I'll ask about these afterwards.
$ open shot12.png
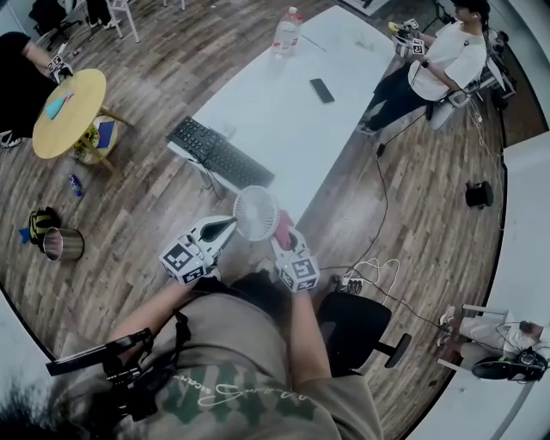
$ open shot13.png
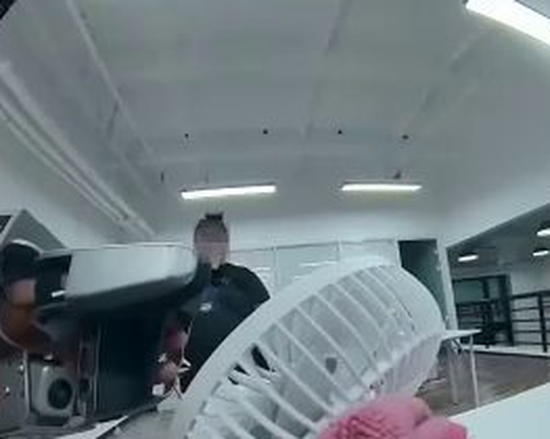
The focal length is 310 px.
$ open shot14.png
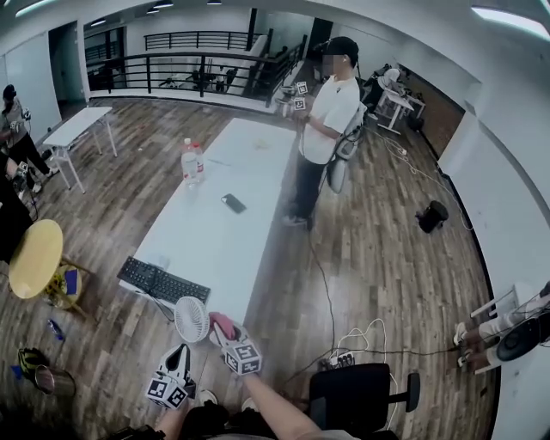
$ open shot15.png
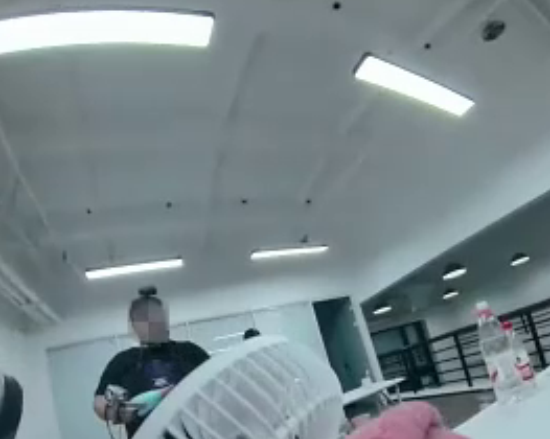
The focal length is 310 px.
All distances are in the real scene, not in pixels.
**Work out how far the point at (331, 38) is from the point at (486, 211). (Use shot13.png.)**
3.25 m.

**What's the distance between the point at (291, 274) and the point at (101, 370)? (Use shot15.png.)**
3.27 m.

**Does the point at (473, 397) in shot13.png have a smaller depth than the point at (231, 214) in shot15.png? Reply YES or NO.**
YES.

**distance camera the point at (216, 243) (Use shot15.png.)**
5.41 m.

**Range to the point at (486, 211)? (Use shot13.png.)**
4.12 m.

